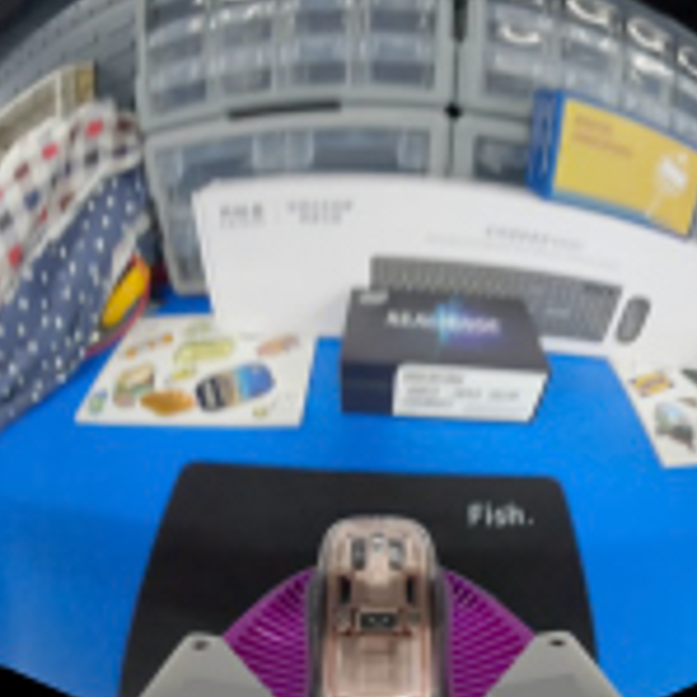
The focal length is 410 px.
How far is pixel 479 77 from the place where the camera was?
273 millimetres

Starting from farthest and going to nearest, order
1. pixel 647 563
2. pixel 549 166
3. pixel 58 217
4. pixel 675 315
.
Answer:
pixel 58 217 → pixel 675 315 → pixel 549 166 → pixel 647 563

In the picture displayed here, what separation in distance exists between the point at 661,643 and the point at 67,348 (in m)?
0.525

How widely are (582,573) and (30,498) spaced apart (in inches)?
16.04

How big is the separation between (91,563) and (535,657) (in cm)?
26.1

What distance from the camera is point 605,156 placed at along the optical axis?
0.779 ft

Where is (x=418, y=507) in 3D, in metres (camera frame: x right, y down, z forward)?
(0.042, 0.095, 0.231)

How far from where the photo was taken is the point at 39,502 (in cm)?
23.6

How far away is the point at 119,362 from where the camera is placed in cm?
36.2

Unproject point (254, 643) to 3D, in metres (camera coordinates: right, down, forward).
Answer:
(-0.027, 0.079, 0.088)

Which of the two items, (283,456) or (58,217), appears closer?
(283,456)

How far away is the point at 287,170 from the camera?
0.345m

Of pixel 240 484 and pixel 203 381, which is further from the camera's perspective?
pixel 203 381

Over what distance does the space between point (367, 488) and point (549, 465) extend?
5.13 inches

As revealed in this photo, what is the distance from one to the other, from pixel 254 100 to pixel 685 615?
512 mm

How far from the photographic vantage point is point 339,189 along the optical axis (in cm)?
29.2

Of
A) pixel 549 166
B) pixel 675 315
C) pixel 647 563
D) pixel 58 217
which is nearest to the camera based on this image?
pixel 647 563

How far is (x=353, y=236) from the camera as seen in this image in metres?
0.312

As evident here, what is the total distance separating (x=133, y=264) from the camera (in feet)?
1.265

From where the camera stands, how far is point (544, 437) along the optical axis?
0.275 metres

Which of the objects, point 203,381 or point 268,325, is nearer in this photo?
point 203,381

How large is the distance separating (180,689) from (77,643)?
0.184 metres

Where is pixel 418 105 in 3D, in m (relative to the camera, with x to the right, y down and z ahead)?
(0.055, -0.209, 0.298)
